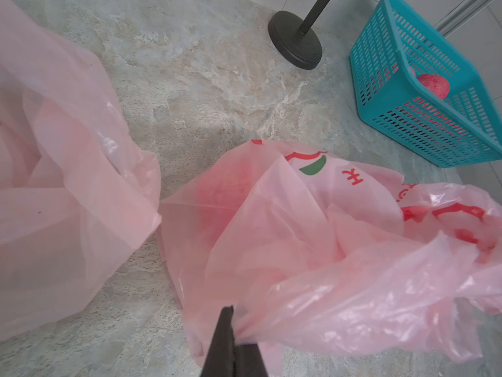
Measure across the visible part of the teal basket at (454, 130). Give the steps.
Real size ≈ 34.5 cm
Opposite edges: (358, 38), (492, 160)
Size in the image = sqrt((492 - 358)^2 + (160 - 38)^2) = 181 px
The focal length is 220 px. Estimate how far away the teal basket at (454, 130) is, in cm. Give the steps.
Depth = focal length * real size / size in the image = 220 * 34.5 / 181 = 41.9 cm
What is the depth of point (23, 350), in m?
0.14
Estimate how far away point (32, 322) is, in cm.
14.0
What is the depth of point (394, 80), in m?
0.34
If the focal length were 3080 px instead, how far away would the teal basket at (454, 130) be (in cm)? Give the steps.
Depth = focal length * real size / size in the image = 3080 * 34.5 / 181 = 587.1 cm
